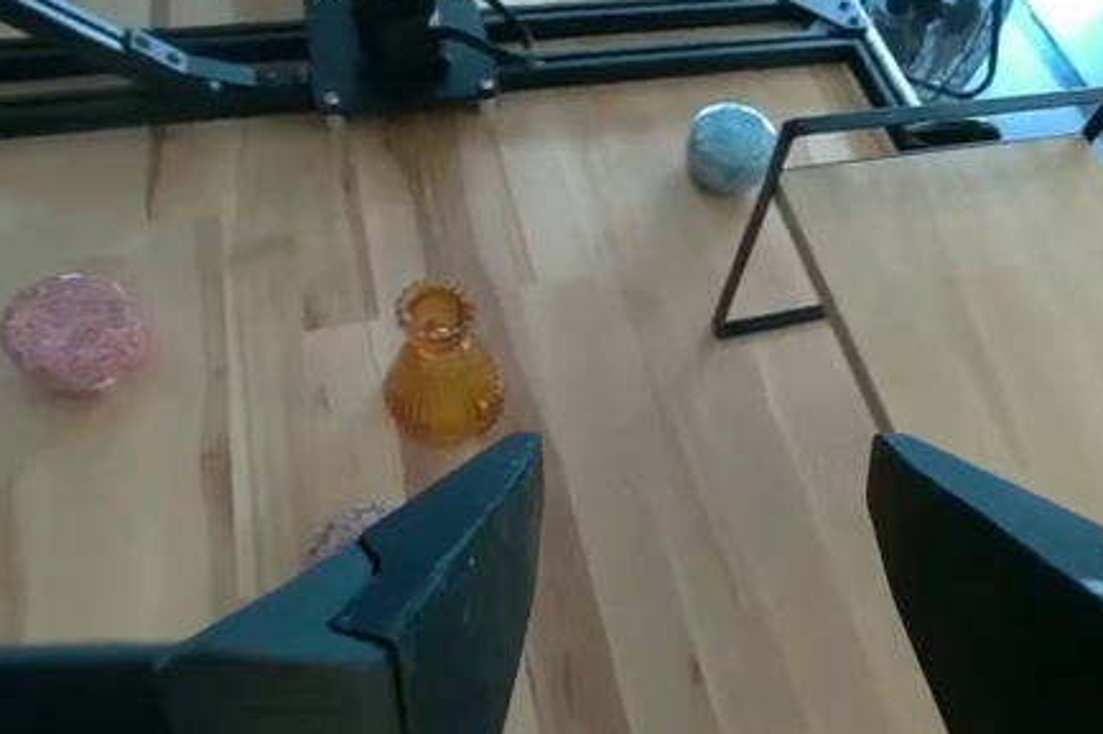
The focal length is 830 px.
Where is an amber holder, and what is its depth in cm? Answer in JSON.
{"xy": [439, 363], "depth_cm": 44.0}
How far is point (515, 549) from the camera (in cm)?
9.0
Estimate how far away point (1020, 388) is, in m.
0.369
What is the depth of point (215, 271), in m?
0.505
